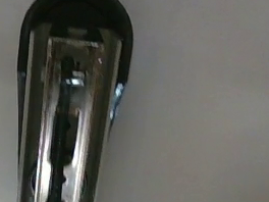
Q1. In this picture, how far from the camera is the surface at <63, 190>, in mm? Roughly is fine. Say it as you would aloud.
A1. one hundred seven millimetres

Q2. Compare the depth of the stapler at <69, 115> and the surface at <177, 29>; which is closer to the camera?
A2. the stapler at <69, 115>

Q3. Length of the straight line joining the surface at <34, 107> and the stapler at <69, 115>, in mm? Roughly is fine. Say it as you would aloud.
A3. nine millimetres

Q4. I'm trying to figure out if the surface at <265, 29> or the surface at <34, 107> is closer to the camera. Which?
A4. the surface at <34, 107>

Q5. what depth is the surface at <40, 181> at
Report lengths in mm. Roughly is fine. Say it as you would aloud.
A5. one hundred six millimetres

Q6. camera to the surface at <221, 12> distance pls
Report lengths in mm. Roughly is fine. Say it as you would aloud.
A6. one hundred twenty-four millimetres

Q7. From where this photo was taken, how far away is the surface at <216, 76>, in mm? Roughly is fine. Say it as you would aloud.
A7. one hundred thirty-one millimetres

